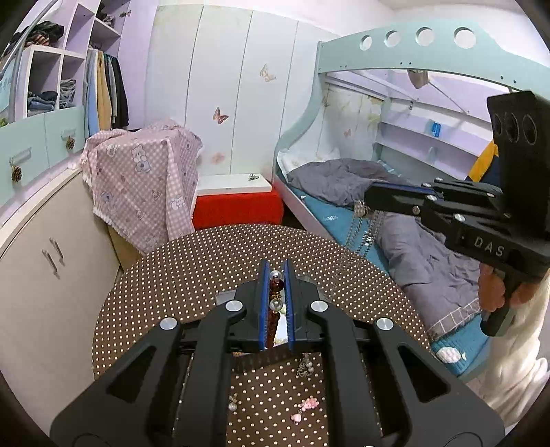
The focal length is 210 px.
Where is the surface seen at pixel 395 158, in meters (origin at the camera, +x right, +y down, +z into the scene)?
(1.222, -0.555, 1.886)

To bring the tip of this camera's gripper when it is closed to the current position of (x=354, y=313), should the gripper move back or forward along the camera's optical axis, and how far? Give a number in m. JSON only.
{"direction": "forward", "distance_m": 0.188}

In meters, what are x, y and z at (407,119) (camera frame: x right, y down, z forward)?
(1.275, -0.909, 1.632)

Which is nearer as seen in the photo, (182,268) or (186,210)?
(182,268)

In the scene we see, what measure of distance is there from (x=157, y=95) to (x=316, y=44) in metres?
1.360

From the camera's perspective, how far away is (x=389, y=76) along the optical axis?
5.537 ft

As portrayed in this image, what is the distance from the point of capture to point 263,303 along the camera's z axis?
84mm

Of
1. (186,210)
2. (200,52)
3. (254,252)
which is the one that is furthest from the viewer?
(200,52)

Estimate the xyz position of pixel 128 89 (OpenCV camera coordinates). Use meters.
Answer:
(-1.029, -0.858, 1.030)

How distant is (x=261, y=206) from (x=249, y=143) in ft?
1.765

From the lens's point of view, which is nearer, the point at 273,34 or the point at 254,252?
the point at 254,252

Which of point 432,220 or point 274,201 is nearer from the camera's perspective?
point 432,220

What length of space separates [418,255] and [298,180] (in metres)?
0.988

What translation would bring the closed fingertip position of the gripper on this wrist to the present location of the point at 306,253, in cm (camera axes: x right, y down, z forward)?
(6.7, 5.4, 32.3)

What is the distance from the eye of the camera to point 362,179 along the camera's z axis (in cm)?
134.1

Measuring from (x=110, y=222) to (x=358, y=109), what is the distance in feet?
7.233

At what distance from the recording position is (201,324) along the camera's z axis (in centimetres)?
6.8

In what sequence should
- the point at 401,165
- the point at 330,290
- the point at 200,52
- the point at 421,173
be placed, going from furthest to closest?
1. the point at 401,165
2. the point at 421,173
3. the point at 200,52
4. the point at 330,290

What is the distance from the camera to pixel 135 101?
3.657 feet

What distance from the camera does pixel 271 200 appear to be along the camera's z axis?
1.600m

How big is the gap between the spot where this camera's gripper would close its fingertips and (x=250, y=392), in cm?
20.0

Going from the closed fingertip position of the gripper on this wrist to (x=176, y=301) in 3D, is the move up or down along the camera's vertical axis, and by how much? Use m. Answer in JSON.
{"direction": "down", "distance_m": 0.111}

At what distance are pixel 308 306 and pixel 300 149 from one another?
1868 mm

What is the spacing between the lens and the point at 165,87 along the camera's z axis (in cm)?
121.3

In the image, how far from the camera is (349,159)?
5.604 feet

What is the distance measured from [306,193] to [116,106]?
4.665ft

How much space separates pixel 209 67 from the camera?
125.6cm
